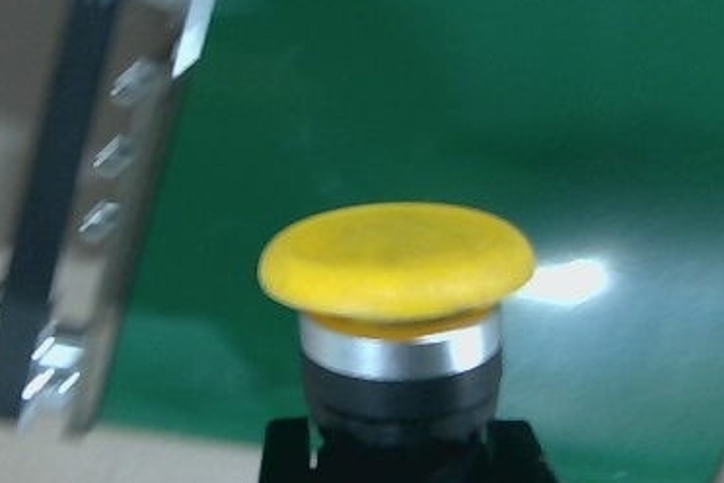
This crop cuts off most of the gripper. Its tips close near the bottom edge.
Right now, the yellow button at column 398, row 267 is 52 mm from the gripper tips.
